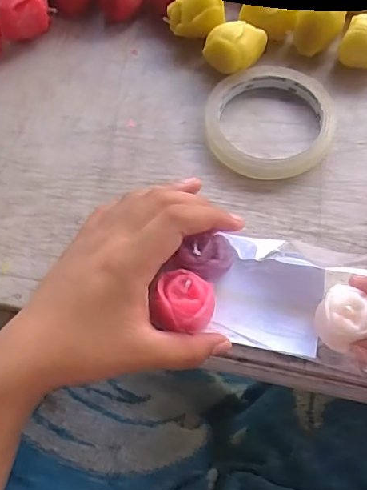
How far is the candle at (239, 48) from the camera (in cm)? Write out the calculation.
Edge pixels: (203, 47), (266, 47)
Real size ≈ 4.8 cm
Size in pixels = 266 - 203 = 63 px
Focal length ≈ 480 px
Depth = focal length * real size / size in pixels = 480 * 4.8 / 63 = 36.6 cm
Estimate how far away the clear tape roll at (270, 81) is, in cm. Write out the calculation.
Edge pixels: (204, 122), (336, 122)
Real size ≈ 9.6 cm
Size in pixels = 336 - 204 = 132 px
Depth = focal length * real size / size in pixels = 480 * 9.6 / 132 = 34.9 cm
